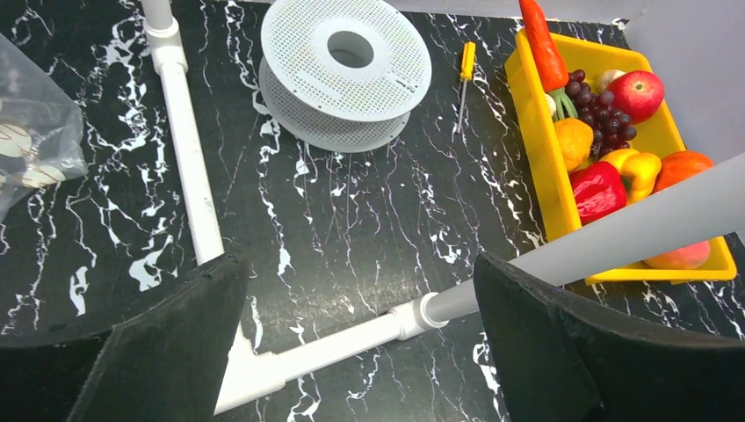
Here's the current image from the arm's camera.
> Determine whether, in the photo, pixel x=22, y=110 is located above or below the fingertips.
Pixel x=22, y=110 appears above the fingertips in the photo.
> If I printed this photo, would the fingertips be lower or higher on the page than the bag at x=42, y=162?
In the photo, the fingertips appear lower than the bag at x=42, y=162.
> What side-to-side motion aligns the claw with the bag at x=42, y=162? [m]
My estimate is 0.280 m to the left.
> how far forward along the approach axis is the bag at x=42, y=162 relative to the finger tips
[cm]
It's 16.3 cm.
